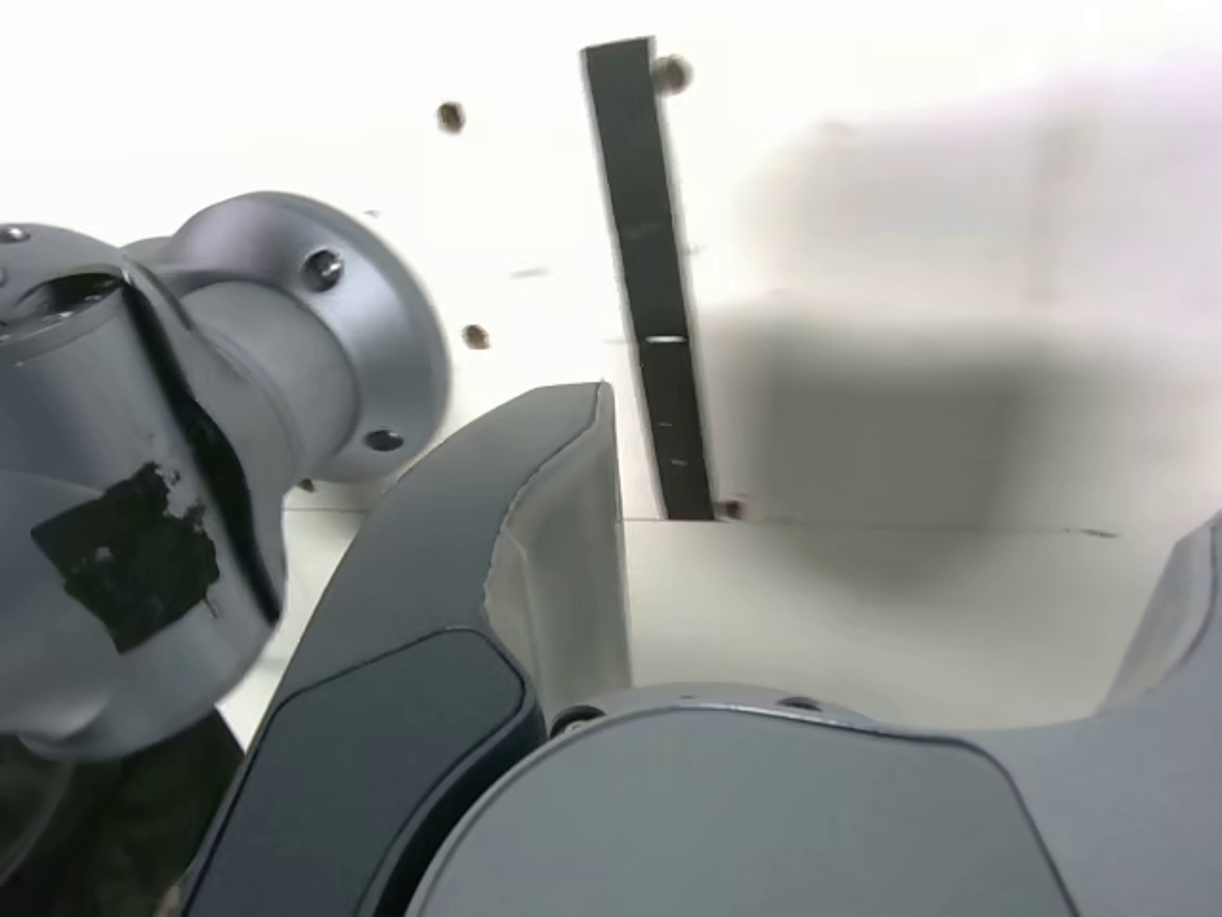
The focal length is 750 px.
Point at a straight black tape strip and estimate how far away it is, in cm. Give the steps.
Position in the image: (650, 285)
Edge pixels: (615, 43), (684, 518)
Apparent span = √((684 − 615)² + (518 − 43)²) = 480 px
True span ≈ 14.7 cm
Distance = focal length × true span ÷ apparent span = 750 × 14.7 ÷ 480 = 23.0 cm
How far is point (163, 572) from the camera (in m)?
0.174
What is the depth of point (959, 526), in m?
0.235
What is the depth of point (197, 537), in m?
0.182
